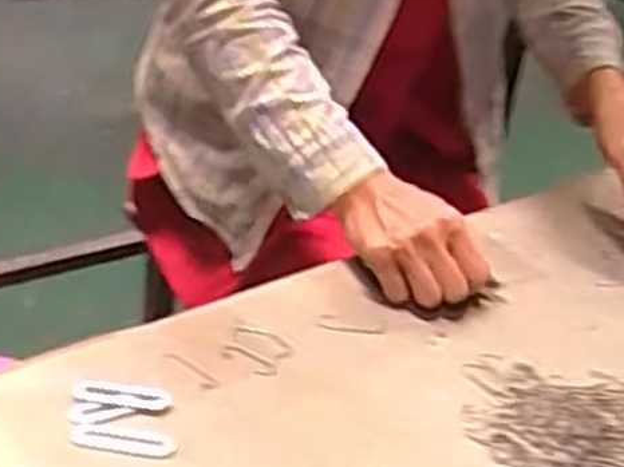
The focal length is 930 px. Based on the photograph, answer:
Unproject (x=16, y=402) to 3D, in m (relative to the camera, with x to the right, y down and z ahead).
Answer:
(-0.169, 0.097, 0.535)

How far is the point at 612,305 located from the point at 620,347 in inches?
2.44

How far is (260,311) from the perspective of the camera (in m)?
0.626

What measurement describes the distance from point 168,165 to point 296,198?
248mm

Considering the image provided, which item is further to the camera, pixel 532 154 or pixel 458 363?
pixel 532 154

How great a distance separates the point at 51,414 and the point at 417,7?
0.545 m

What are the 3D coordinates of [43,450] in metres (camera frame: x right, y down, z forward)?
(-0.146, 0.118, 0.509)

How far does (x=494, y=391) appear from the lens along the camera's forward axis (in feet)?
1.911

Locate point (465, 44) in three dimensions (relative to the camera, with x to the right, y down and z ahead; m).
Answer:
(0.152, -0.187, 0.921)

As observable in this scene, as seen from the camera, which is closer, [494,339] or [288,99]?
[494,339]

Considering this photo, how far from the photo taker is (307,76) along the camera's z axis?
70.5 cm

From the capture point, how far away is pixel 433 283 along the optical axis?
0.638m

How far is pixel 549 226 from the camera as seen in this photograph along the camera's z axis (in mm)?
775

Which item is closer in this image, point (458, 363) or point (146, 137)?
point (458, 363)

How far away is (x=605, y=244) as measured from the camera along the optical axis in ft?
2.516

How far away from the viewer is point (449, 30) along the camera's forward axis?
907 millimetres

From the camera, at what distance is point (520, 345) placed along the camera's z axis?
0.625 metres

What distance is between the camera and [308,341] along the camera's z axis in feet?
1.997

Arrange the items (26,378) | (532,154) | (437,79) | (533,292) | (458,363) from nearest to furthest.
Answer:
(26,378) → (458,363) → (533,292) → (437,79) → (532,154)

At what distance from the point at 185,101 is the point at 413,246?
34.6 centimetres

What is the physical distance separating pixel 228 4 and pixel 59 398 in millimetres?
338

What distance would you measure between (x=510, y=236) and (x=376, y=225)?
14.5 centimetres

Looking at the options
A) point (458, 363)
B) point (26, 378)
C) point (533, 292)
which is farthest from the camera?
point (533, 292)
